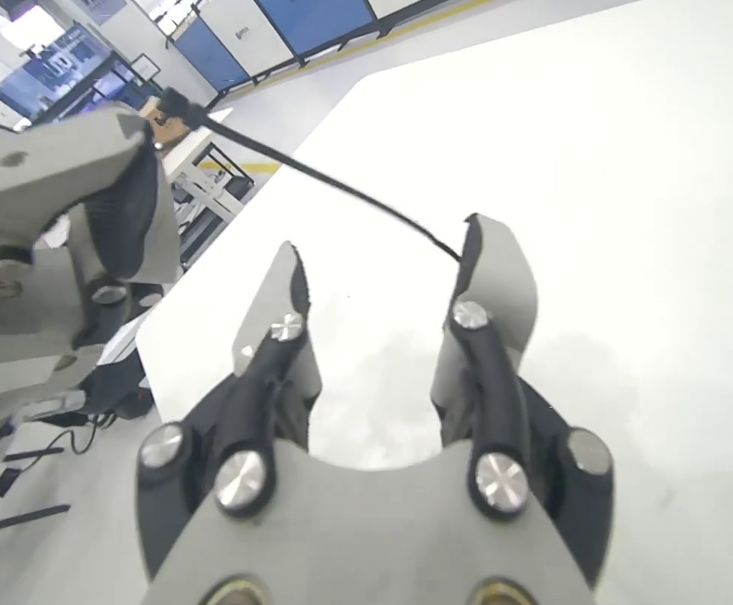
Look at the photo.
<question>Any idea how far the spot at (313, 7) is from the spot at (362, 207)?
Options: 3378mm | 1709mm | 865mm | 6675mm</question>
<answer>3378mm</answer>
<question>Need the closer of the spot at (52, 368) and the spot at (555, 29) to the camera.
Options: the spot at (52, 368) | the spot at (555, 29)</question>
<answer>the spot at (52, 368)</answer>
<question>At what distance from the camera does the spot at (270, 37) appear?
Options: 1224mm | 764mm | 3142mm | 1961mm</question>
<answer>3142mm</answer>
